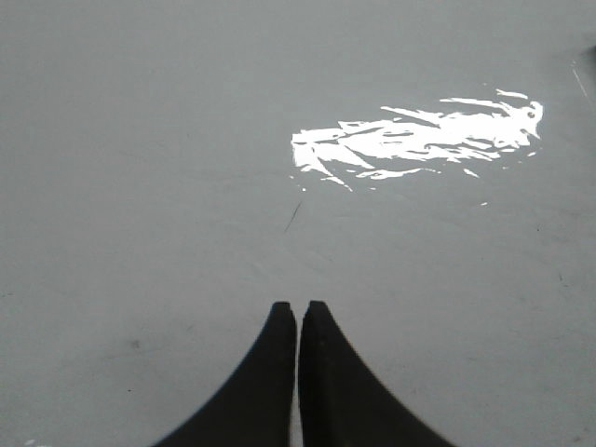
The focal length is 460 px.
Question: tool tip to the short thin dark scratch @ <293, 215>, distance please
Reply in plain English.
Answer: The distance from the fingertips to the short thin dark scratch @ <293, 215> is 10 centimetres.

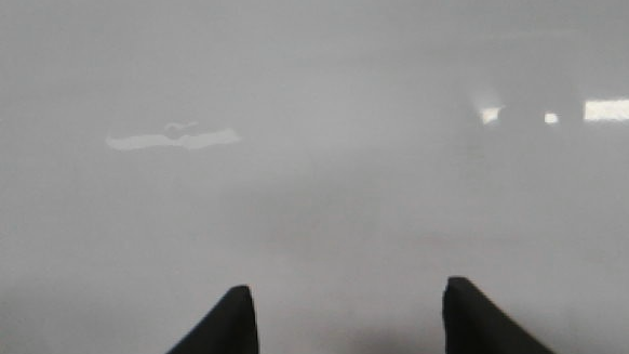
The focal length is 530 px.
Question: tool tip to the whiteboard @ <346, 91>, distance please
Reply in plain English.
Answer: The distance from the fingertips to the whiteboard @ <346, 91> is 9 centimetres.

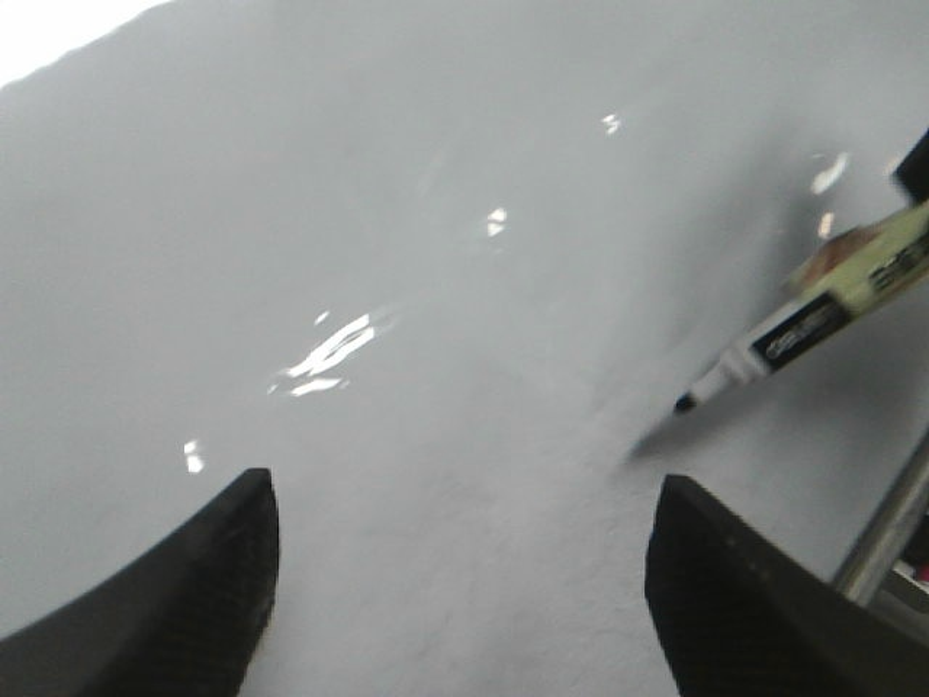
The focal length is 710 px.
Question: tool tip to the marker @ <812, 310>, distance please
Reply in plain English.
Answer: The distance from the fingertips to the marker @ <812, 310> is 14 centimetres.

